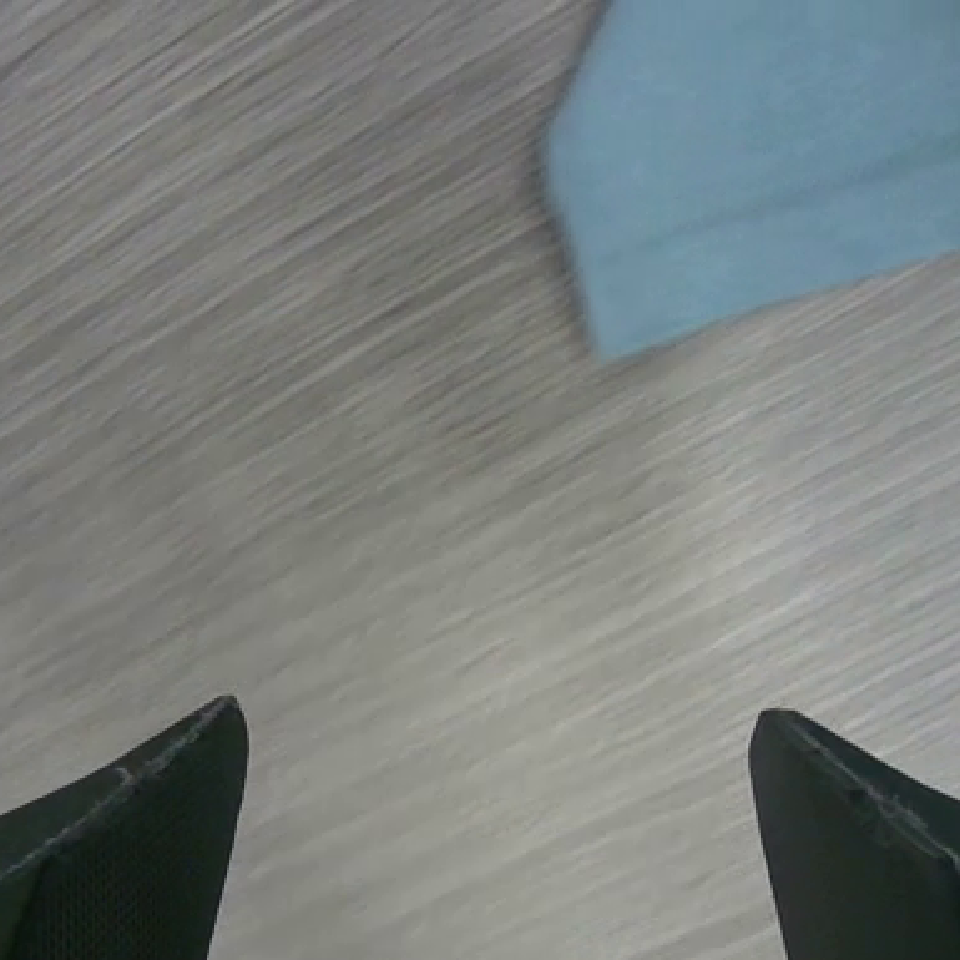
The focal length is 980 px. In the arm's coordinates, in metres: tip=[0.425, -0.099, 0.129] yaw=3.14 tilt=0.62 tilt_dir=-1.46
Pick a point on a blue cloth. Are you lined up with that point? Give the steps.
Blue cloth: pixel (756, 150)
Where the gripper would land if lowered vertically: (543, 565)
Gap right in the image ≈ 0.049 m
Gap up in the image ≈ 0.100 m
Image right, in the arm's axes = (cos(yaw), sin(yaw)) = (cos(3.14), sin(3.14)) = (-1.000, 0.002)
Image up, in the arm's axes = (-sin(yaw), cos(yaw)) = (-0.002, -1.000)
Move = gap right × image right + gap up × image up = 0.049 × (-1.000, 0.002) + 0.100 × (-0.002, -1.000) = (-0.049, -0.100) m
Target = tip + move = (0.425, -0.099) + (-0.049, -0.100) = (0.376, -0.199) m
Length of the move = √((-0.049)² + (-0.100)²) = 0.111 m
Lined up (within 0.02 m)? 0.111 ≥ 0.02, so no
